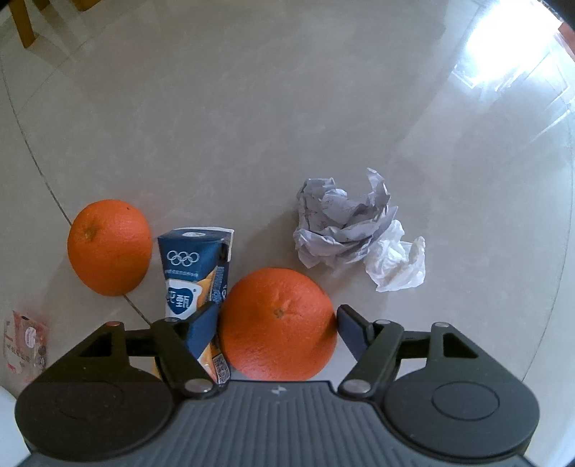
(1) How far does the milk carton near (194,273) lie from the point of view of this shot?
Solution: 12.4 centimeters
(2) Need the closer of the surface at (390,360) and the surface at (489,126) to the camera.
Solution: the surface at (390,360)
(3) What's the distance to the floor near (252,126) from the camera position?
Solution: 20.3 centimeters
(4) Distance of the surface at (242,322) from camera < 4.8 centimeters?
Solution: no
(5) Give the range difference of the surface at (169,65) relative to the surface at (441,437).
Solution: 18.9 centimeters
